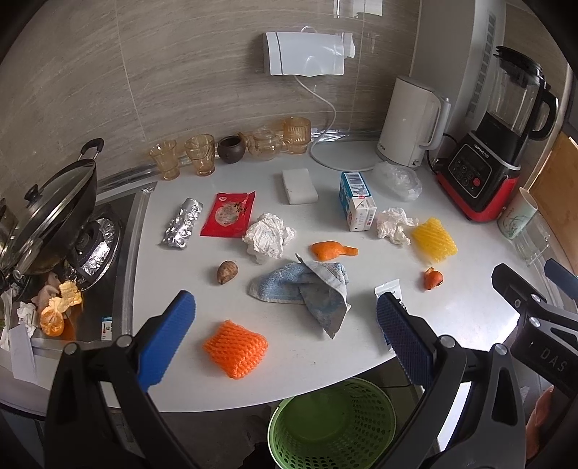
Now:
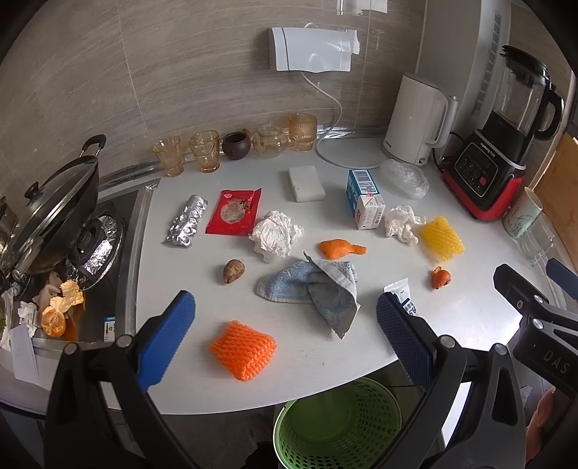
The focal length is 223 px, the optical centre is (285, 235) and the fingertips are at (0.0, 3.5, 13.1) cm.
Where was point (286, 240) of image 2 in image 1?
[278, 242]
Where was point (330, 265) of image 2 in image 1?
[320, 266]
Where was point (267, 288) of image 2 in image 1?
[259, 288]
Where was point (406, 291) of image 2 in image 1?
[397, 292]
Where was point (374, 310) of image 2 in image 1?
[365, 311]
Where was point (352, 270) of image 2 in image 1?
[342, 271]
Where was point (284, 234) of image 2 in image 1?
[276, 236]
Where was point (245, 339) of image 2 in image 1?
[237, 338]
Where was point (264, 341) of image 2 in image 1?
[255, 340]
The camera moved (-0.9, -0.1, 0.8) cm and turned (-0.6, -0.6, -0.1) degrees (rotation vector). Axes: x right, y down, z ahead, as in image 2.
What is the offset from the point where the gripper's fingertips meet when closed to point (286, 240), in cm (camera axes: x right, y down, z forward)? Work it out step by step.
In image 1: (278, 242)
Lens distortion: small
Without the rotation = (278, 242) rotated by (0.6, 0.6, 0.1) degrees = (280, 240)
Disparity in x = 280 - 286 = -6 px, too small to triangulate
Estimated depth ≈ 36.8 cm
Right of the camera = (x - centre x) * depth / focal length = (286 - 285) * 36.8 / 223 = 0.2 cm
Down from the camera = (y - centre y) * depth / focal length = (240 - 235) * 36.8 / 223 = 0.8 cm
From the fingertips = (right, down, depth) - fingertips = (0.2, 0.8, 36.8) - (0.0, 3.5, 13.1) = (0.2, -2.7, 23.7) cm
Between the fingers? no
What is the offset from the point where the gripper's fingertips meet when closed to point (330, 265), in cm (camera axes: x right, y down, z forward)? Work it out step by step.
In image 1: (320, 266)
Lens distortion: small
Without the rotation = (320, 266) rotated by (0.6, 0.6, 0.1) degrees = (322, 264)
Disparity in x = 322 - 330 = -8 px, too small to triangulate
Estimated depth ≈ 30.2 cm
Right of the camera ≈ 6.3 cm
Down from the camera ≈ 4.2 cm
From the fingertips = (right, down, depth) - fingertips = (6.3, 4.2, 30.2) - (0.0, 3.5, 13.1) = (6.3, 0.7, 17.1) cm
Between the fingers? no
